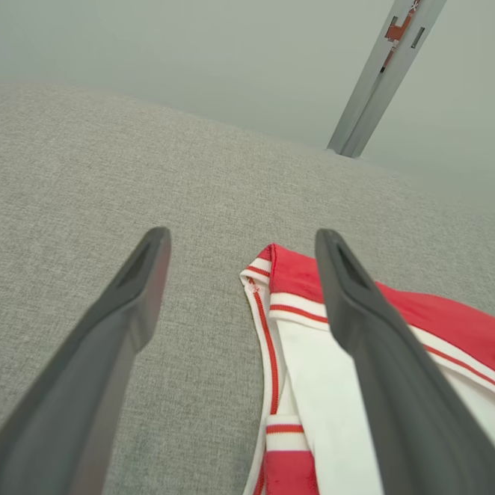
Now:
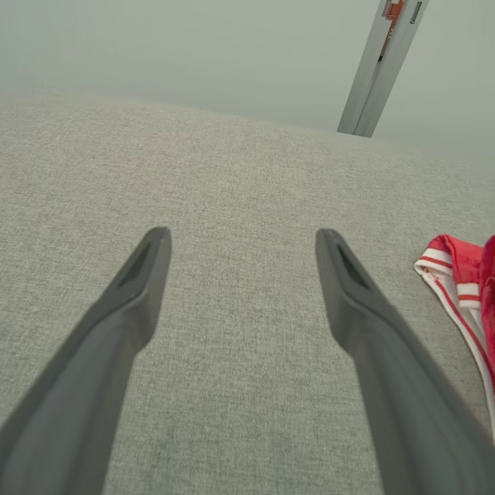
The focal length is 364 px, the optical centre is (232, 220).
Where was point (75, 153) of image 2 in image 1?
[71, 160]
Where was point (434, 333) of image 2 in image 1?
hidden
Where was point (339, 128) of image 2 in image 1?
[331, 141]
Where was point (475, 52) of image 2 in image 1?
[469, 82]
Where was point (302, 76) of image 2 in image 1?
[300, 87]
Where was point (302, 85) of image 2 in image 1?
[299, 96]
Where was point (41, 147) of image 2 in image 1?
[34, 150]
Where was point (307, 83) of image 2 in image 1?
[305, 94]
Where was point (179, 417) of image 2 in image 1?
[169, 462]
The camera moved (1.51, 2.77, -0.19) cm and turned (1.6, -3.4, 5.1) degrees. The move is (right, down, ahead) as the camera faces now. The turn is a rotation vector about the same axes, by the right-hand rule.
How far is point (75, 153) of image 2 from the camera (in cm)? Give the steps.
Match in image 1: (71, 160)
Lens distortion: small
With the camera's turn undone = (71, 160) rotated by (-1.6, 3.4, -5.1) degrees = (93, 185)
Parallax in y = 185 - 153 = 32 px
Pixels from centre = 185 - 220 = -35 px
Depth = (focal length * move down - pixels from centre * move ahead) / parallax = (364 * 2.77 - (-35) * (-0.19)) / 32 = (1008.28 - 6.65) / 32 = 1001.63 / 32 = 31.3 cm
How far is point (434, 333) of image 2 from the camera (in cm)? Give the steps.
Match in image 1: hidden, so can't triangulate
Estimated depth: about 21.3 cm
